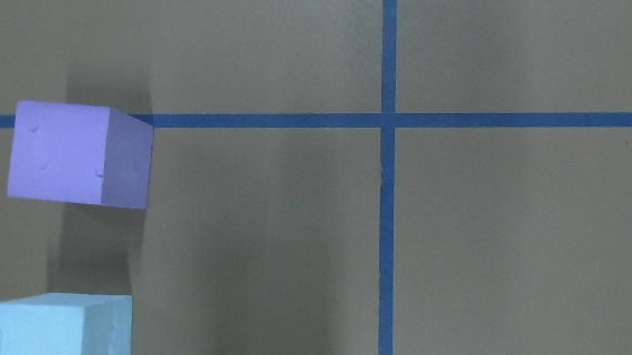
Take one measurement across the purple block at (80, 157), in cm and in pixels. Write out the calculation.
Physical size ≈ 5.9 cm
Edges: (76, 202), (85, 105)
Size in the image = sqrt((85 - 76)^2 + (202 - 105)^2) = 97 px
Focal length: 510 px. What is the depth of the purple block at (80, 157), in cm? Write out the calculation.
Depth = focal length * physical size / size in the image = 510 * 5.9 / 97 = 31.0 cm
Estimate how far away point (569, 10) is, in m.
0.36
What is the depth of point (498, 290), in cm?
35.3
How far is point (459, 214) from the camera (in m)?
0.36
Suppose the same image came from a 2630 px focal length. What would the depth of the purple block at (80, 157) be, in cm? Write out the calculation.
Depth = focal length * physical size / size in the image = 2630 * 5.9 / 97 = 160.0 cm
